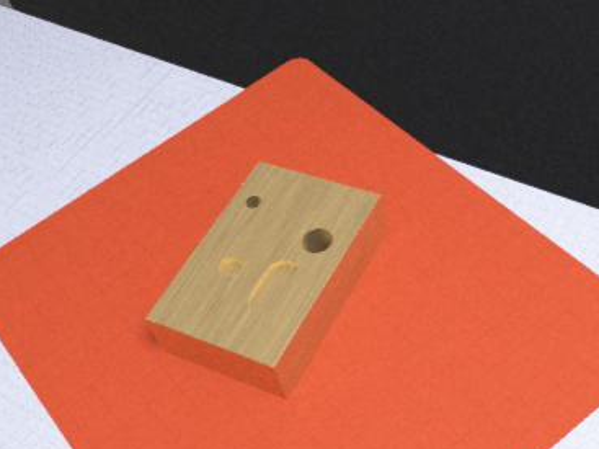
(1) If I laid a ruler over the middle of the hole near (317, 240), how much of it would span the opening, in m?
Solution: 0.026 metres
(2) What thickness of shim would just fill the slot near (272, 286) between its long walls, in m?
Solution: 0.026 metres
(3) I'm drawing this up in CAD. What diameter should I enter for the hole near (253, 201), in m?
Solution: 0.014 metres
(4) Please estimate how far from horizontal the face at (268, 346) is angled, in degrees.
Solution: 0°
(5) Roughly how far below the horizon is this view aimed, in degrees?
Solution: 48°
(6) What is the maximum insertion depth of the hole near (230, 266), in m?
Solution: 0.007 metres
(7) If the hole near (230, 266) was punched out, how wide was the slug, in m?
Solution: 0.020 metres
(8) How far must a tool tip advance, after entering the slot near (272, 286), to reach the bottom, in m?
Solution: 0.005 metres
